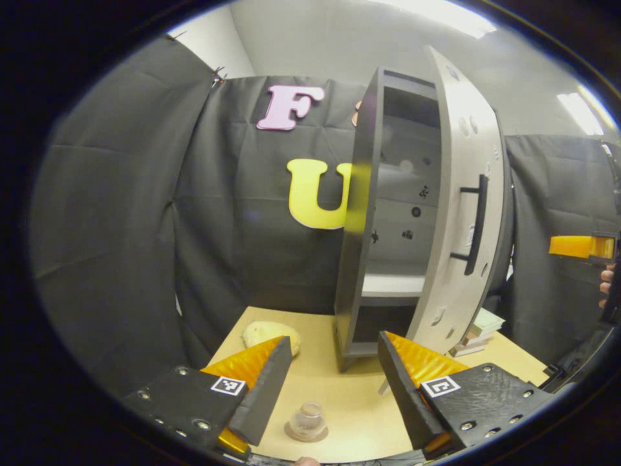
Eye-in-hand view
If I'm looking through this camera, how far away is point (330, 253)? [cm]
I'd say 87.8 centimeters.
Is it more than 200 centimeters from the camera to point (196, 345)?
No.
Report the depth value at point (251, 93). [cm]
The depth is 80.8 centimeters.
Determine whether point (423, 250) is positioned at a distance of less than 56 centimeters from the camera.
No.
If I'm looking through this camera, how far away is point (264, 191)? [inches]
Somewhere near 33.7 inches.
